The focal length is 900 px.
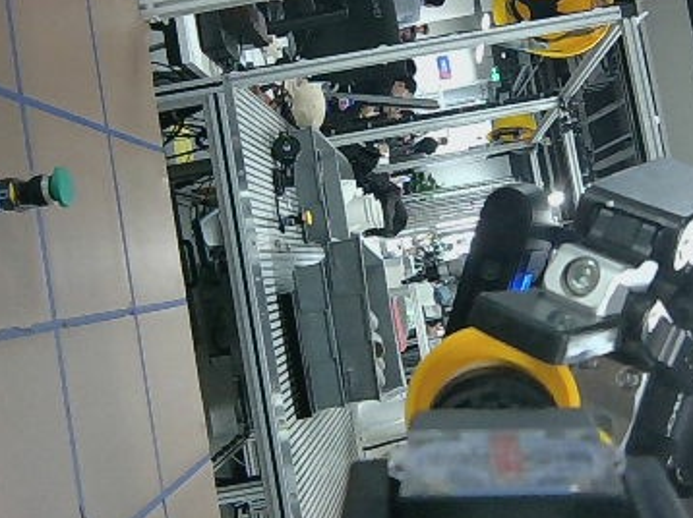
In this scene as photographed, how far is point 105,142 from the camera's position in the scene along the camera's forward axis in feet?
3.993

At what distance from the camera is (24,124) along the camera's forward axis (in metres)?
0.981

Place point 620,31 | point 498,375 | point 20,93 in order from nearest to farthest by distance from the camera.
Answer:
point 498,375 < point 20,93 < point 620,31

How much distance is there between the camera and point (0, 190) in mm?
868

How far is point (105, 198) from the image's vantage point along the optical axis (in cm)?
118.5

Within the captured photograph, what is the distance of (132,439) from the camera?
1143 mm

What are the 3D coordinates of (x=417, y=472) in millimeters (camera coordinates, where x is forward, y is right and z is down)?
(136, 11, 32)

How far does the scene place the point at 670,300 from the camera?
0.270 m

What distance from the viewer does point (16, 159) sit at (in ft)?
3.110

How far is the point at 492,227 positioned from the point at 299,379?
1795 mm

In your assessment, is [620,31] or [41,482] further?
[620,31]

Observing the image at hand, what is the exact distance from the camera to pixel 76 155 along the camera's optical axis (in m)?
1.110

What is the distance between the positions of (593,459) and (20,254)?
0.869m

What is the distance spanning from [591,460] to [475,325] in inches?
3.26

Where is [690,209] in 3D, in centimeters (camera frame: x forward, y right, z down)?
(26.3, 10.4, -1.5)

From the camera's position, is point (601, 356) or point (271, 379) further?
point (271, 379)

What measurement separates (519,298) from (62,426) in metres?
0.828

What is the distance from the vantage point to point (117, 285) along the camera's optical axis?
3.856 ft

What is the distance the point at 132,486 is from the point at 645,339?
3.145ft

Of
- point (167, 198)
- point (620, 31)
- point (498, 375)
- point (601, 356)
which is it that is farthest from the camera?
point (620, 31)

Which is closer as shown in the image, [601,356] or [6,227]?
[601,356]

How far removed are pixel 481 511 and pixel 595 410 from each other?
124mm

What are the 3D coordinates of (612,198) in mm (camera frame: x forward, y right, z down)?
(260, 79, -18)
